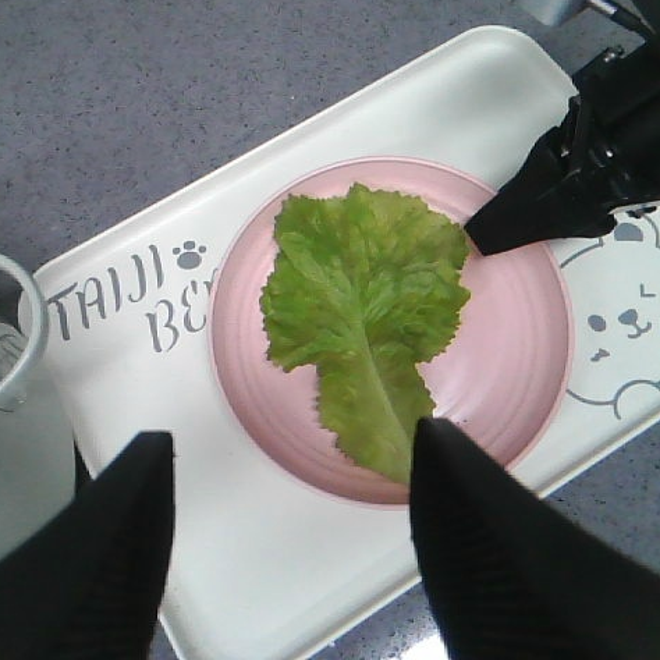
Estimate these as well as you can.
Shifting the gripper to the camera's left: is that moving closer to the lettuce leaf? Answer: no
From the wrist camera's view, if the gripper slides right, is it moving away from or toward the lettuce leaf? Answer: toward
